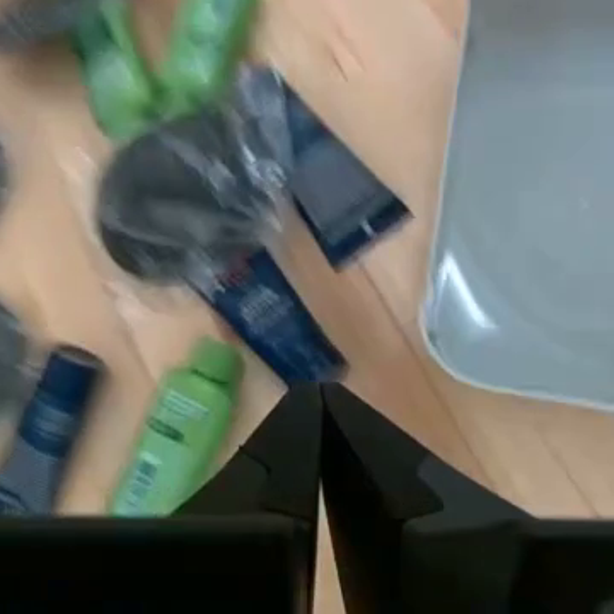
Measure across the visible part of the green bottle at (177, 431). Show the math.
Actual size ≈ 3.6 cm
Opposite edges: (146, 418), (218, 449)
Size in pixels = √((218 − 146)² + (449 − 418)²) = 78 px
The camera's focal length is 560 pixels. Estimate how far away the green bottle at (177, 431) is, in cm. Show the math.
Distance = focal length × actual size ÷ size in pixels = 560 × 3.6 ÷ 78 = 25.8 cm
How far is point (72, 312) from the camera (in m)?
0.306
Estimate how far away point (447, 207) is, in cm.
26.8
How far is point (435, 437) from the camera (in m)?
0.253
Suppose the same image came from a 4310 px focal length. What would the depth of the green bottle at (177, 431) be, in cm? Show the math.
Distance = focal length × actual size ÷ size in pixels = 4310 × 3.6 ÷ 78 = 198.9 cm
